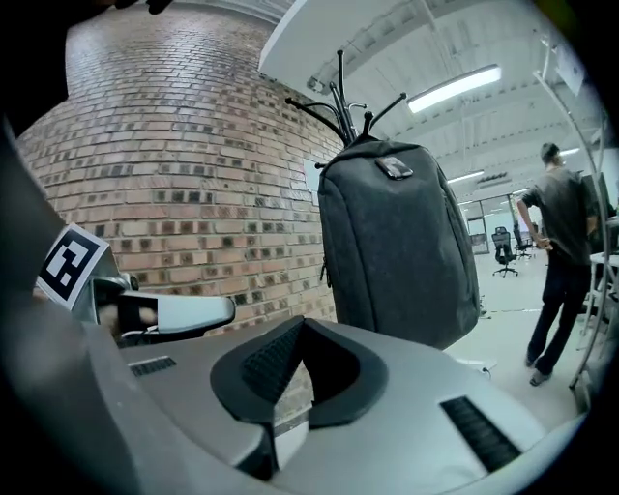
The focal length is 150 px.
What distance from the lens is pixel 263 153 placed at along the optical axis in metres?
0.66

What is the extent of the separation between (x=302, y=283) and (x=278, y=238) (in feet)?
0.85

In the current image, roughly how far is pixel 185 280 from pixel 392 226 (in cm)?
62.7

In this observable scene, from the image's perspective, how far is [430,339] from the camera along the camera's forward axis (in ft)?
0.47

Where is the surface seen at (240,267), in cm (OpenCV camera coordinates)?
(-27.0, 8.8, 55.8)

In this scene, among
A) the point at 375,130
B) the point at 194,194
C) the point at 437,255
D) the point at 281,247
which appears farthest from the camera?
the point at 375,130

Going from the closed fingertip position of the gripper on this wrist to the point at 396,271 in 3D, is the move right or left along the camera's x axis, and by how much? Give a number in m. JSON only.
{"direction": "right", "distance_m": 0.123}

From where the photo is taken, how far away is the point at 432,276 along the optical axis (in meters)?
0.15

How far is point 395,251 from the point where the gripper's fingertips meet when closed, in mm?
147

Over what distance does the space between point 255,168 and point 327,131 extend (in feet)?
2.57

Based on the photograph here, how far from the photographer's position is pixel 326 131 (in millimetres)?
988

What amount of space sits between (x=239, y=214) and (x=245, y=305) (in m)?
0.38

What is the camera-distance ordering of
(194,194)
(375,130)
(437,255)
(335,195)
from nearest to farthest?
1. (437,255)
2. (335,195)
3. (194,194)
4. (375,130)

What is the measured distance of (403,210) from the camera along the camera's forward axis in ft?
0.58

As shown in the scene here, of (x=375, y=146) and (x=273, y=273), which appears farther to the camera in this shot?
(x=273, y=273)

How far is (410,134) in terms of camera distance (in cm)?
168.2

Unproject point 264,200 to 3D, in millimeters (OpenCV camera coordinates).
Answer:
(-198, -210, 648)

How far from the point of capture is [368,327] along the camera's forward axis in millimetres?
178

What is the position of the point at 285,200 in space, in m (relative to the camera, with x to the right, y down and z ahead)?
(-0.107, -0.229, 0.714)

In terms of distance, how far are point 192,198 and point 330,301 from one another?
2.789ft

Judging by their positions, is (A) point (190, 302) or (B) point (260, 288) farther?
(B) point (260, 288)

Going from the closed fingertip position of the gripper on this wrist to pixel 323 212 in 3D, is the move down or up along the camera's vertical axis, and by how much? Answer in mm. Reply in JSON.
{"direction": "up", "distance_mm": 111}

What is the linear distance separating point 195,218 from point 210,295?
0.30m

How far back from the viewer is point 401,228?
17.4 cm

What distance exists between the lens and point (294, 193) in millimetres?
750

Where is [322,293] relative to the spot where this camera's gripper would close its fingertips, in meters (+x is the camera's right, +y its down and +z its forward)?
(0.094, 0.215, 0.686)

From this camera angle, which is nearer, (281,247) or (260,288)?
(260,288)
